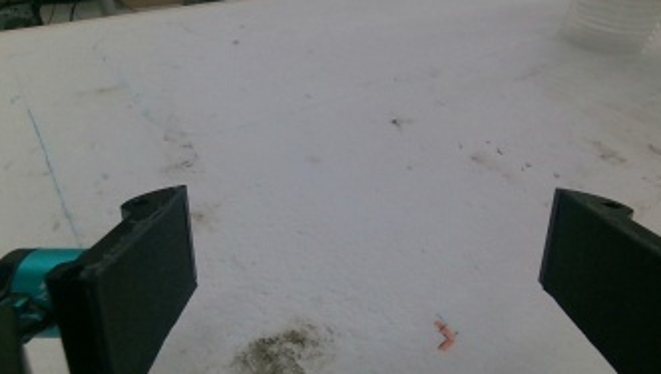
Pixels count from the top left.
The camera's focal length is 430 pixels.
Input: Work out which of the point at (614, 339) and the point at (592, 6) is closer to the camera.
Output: The point at (614, 339).
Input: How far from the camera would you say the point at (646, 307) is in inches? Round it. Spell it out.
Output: Three inches.
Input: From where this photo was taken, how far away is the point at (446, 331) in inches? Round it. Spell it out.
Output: Six inches.
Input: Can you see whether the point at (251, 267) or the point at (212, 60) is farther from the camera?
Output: The point at (212, 60).
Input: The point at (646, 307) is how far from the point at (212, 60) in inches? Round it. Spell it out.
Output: Twelve inches.
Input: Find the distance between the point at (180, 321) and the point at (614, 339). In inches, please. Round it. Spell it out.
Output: Five inches.
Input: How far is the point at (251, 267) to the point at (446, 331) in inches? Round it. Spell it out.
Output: Three inches.
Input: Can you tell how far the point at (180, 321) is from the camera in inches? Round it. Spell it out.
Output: Six inches.
